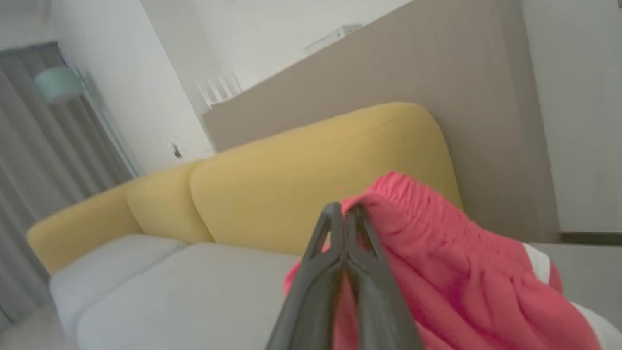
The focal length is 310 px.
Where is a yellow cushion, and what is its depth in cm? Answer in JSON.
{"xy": [264, 187], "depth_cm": 97.6}
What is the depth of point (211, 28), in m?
1.68
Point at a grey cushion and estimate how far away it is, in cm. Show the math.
Location: (78, 283)
Opposite edges: (58, 313), (149, 235)
Size in pixels = √((149 − 58)² + (313 − 235)²) = 120 px
Real size ≈ 56.7 cm
Depth = focal length × real size / size in pixels = 310 × 56.7 / 120 = 146.5 cm
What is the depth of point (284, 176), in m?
0.89
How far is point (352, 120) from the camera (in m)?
0.76
